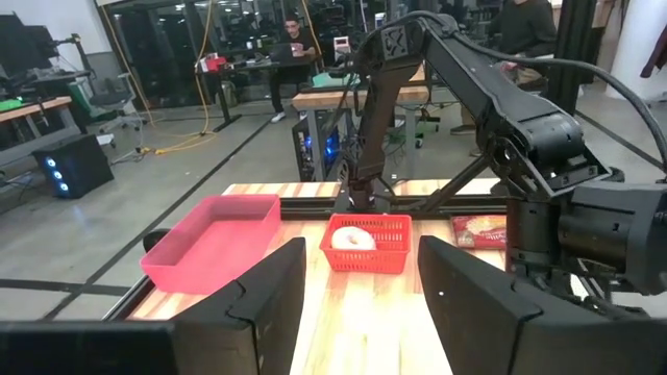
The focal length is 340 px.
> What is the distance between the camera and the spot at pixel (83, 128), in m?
3.829 m.
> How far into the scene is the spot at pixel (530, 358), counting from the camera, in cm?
5.6 cm.
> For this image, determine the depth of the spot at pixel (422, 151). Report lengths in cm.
333.8 cm.
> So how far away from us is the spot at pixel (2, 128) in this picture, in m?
3.209 m.
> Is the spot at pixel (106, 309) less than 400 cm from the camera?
Yes.
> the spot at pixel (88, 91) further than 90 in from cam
Yes.
